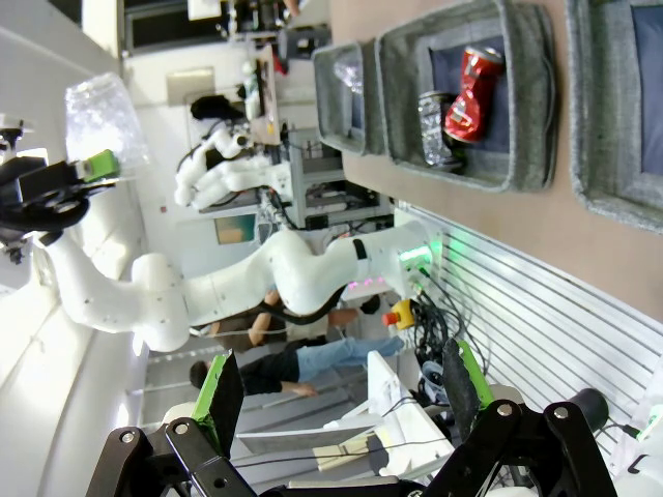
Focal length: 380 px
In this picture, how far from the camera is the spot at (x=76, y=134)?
12.2 inches

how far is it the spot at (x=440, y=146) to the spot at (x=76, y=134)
18.1 inches

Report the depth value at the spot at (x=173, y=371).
157.1 inches

